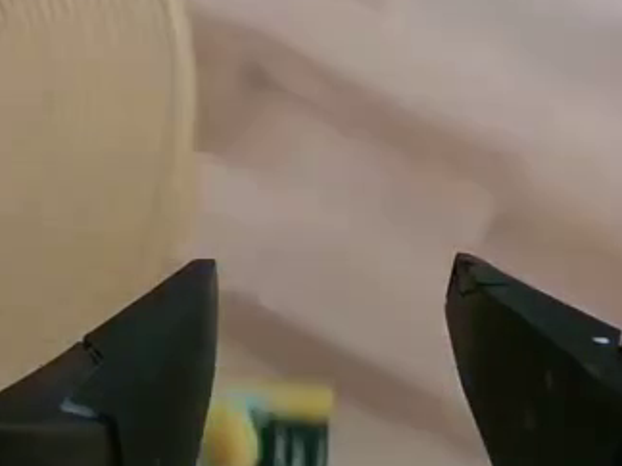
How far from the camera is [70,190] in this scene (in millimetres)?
257

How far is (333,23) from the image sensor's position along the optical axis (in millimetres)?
271

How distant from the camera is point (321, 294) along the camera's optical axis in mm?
265

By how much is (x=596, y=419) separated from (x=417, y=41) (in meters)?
0.23

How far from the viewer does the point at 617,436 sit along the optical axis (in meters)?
0.06

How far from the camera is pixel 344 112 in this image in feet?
0.89

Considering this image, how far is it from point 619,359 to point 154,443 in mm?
53

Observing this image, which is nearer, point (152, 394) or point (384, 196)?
point (152, 394)

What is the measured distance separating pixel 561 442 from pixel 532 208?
8.24 inches

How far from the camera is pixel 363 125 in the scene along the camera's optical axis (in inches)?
10.60

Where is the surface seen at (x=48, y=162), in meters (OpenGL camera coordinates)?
(-0.110, 0.030, -0.257)

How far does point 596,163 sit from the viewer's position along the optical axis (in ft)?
0.89

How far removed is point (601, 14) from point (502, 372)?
247mm

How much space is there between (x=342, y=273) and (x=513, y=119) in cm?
10.0

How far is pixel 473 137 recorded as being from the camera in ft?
0.89

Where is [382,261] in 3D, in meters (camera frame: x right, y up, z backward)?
(0.030, -0.012, -0.267)

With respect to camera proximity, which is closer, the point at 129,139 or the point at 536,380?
the point at 536,380

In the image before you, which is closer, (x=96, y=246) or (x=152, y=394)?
(x=152, y=394)

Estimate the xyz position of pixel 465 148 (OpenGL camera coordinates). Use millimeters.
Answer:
(67, 37, -272)

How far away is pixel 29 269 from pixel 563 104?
0.24 m

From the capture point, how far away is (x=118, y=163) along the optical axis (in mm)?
260
